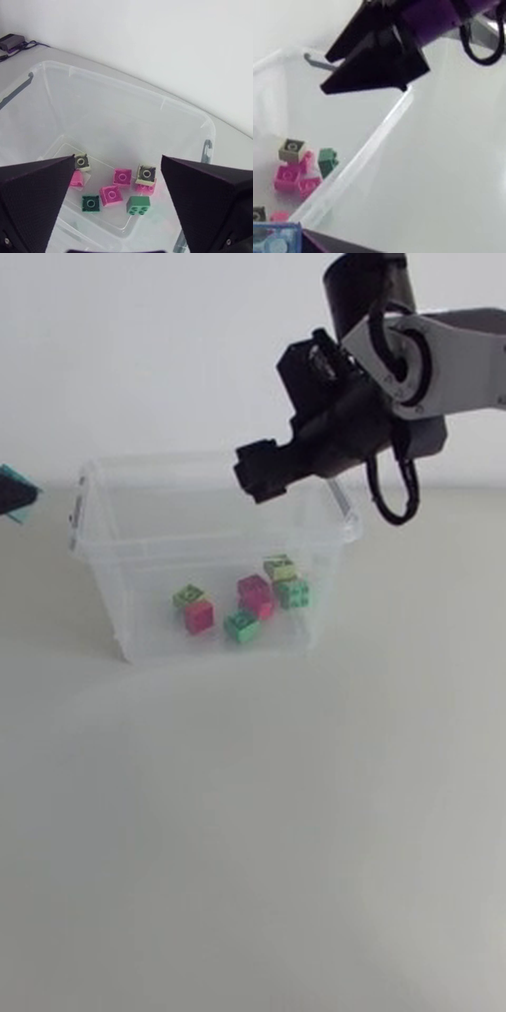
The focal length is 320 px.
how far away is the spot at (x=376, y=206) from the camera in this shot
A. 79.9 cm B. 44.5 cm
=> B
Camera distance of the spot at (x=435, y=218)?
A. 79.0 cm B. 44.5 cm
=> B
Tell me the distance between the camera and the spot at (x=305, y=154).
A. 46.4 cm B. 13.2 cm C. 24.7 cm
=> A
